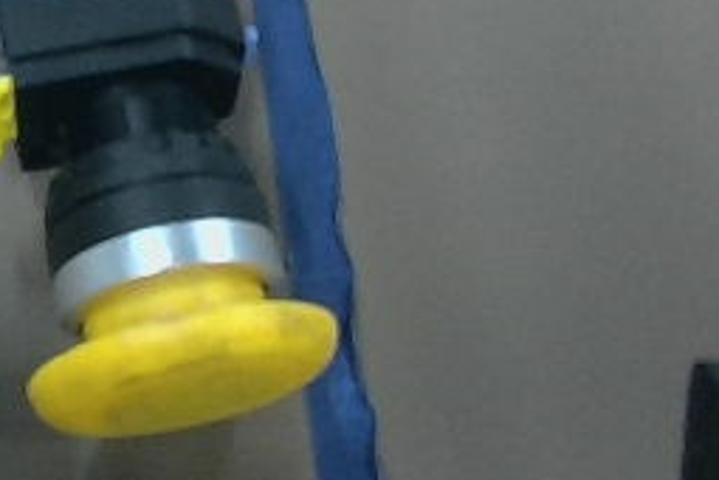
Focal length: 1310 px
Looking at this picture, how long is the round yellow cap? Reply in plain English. Around 37 millimetres, longest side.
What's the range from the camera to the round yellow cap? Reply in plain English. Maybe 147 millimetres.
